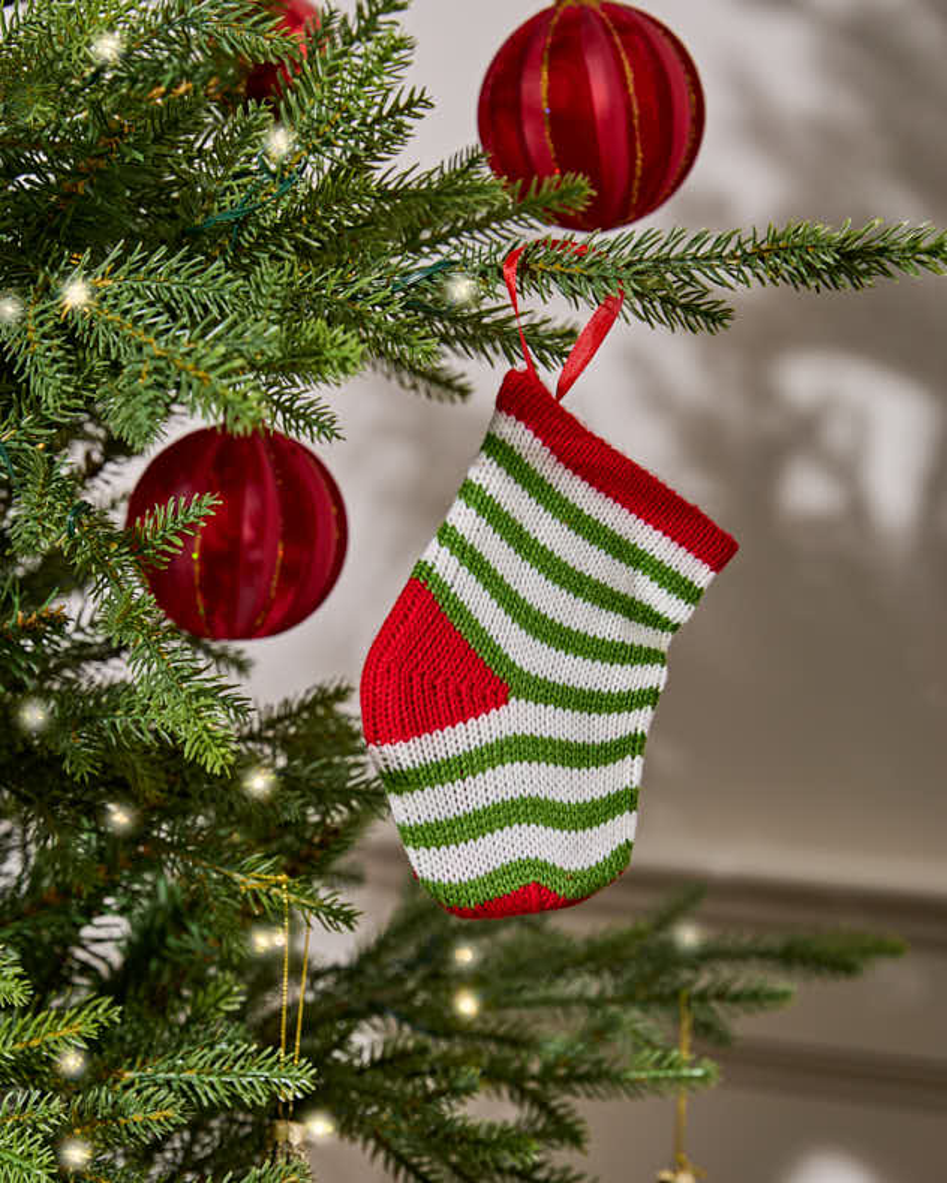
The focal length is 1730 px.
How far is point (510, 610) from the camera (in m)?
0.595
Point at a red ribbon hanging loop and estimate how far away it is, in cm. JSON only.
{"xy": [585, 336], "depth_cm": 59.1}
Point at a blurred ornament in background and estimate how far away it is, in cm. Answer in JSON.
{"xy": [246, 533], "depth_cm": 64.9}
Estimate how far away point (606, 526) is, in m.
0.612
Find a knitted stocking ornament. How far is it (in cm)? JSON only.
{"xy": [532, 655], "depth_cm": 60.3}
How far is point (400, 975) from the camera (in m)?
0.798
